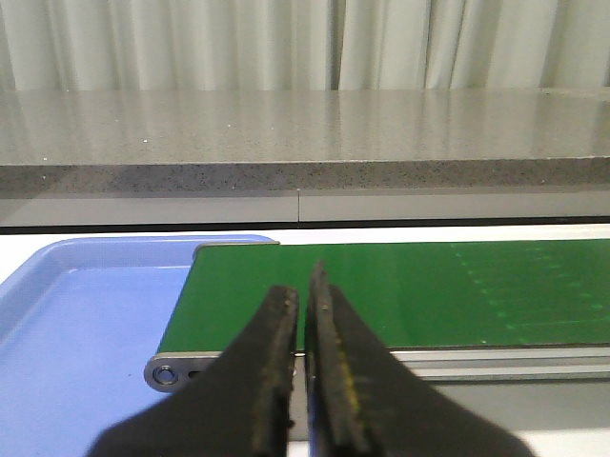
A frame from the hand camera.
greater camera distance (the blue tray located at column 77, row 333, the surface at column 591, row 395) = blue tray located at column 77, row 333
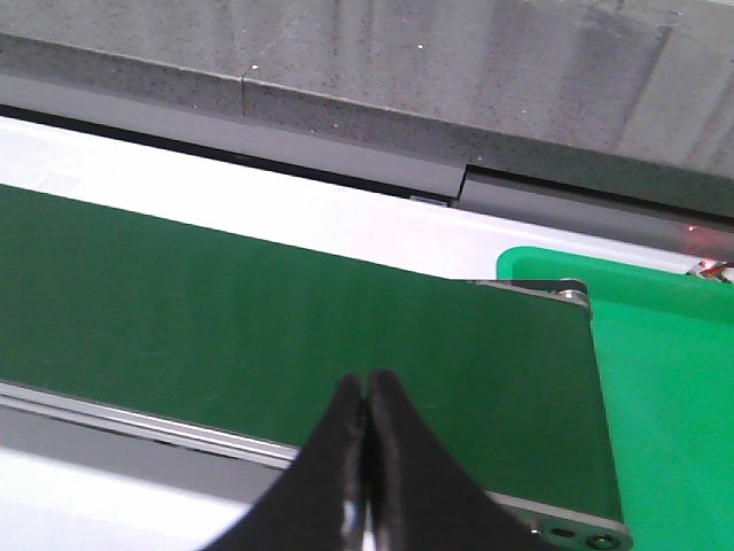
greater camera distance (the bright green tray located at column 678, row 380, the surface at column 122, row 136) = surface at column 122, row 136
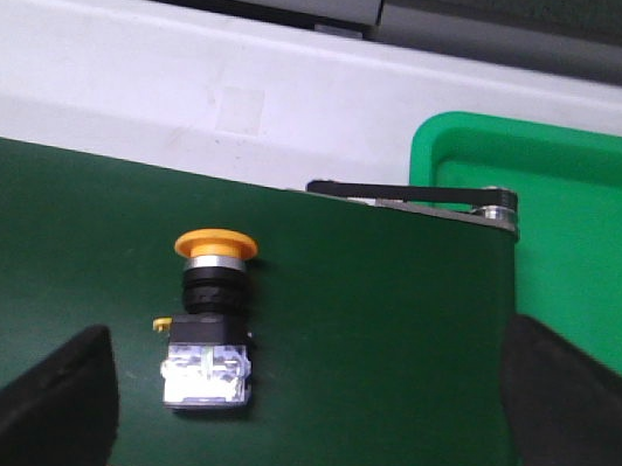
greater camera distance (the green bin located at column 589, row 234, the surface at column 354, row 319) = green bin located at column 589, row 234
